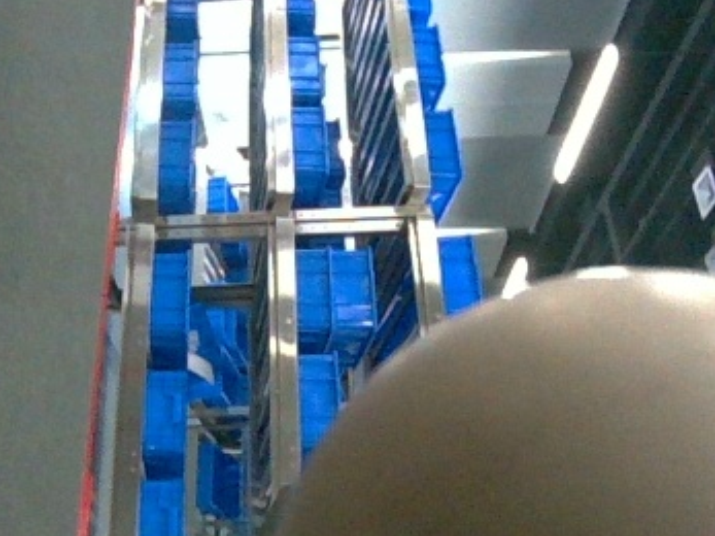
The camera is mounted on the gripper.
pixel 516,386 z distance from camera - 7.8 centimetres
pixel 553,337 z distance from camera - 8.1 centimetres
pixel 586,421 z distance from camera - 7.4 centimetres
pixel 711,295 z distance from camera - 8.4 centimetres
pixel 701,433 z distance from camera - 7.2 centimetres
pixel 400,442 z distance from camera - 7.9 centimetres
